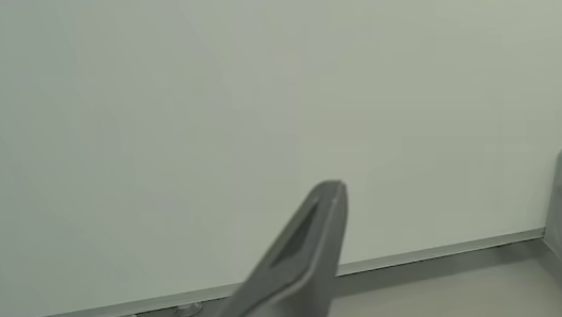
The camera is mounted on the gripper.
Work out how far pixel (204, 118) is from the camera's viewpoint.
about 659 millimetres

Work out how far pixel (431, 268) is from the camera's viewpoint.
about 869 millimetres

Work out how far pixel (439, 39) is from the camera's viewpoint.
about 648 millimetres

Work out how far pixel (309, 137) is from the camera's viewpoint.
about 686 millimetres

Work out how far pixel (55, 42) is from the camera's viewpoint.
about 607 millimetres

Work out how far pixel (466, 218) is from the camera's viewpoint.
about 778 millimetres

